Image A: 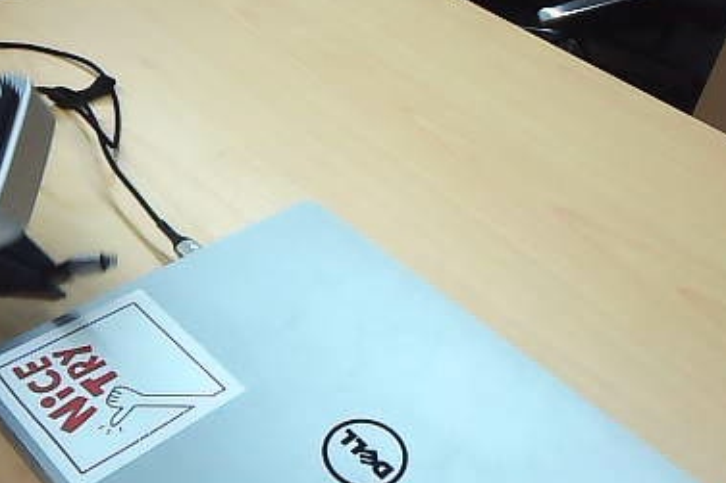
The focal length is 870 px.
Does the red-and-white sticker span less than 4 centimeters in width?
no
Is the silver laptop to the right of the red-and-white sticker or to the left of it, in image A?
right
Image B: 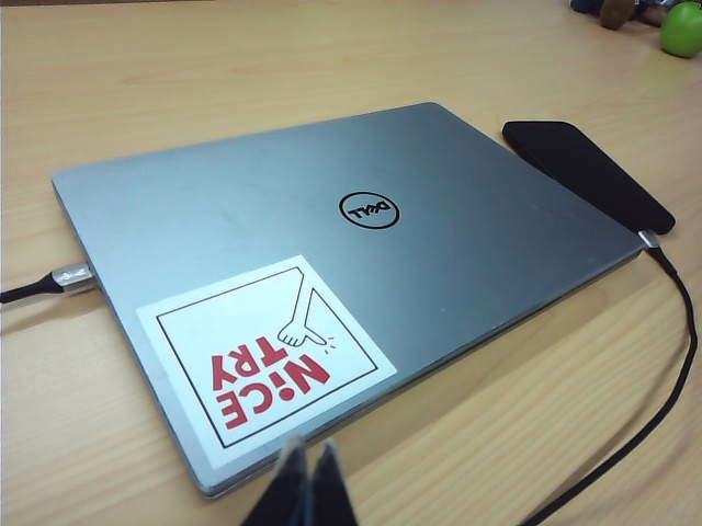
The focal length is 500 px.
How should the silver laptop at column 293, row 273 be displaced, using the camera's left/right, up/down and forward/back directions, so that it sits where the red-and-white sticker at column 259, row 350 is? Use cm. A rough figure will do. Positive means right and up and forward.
[-1, -3, -4]
